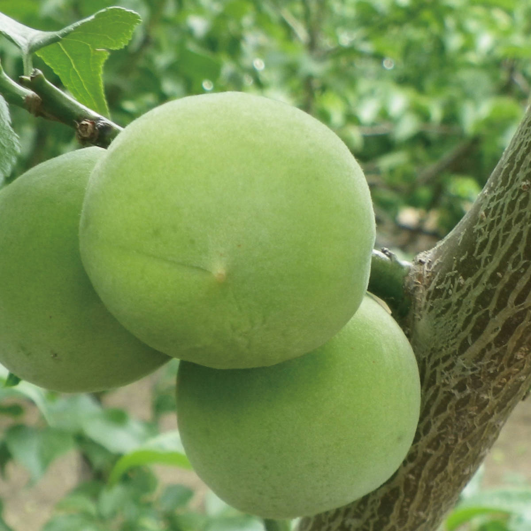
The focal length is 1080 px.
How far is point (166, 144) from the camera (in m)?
0.139
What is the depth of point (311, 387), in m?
0.159
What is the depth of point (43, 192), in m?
0.160
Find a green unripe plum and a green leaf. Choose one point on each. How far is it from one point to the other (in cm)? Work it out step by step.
Green unripe plum: pixel (228, 230), depth ≈ 13.5 cm
Green leaf: pixel (90, 53), depth ≈ 18.1 cm
Difference in the image plane ≈ 4.0 cm
Depth difference = 18.1 − 13.5 = 4.6 cm
Straight-line distance = √(difference in the image plane² + depth difference²) = √(4.0² + 4.6²) = 6.1 cm
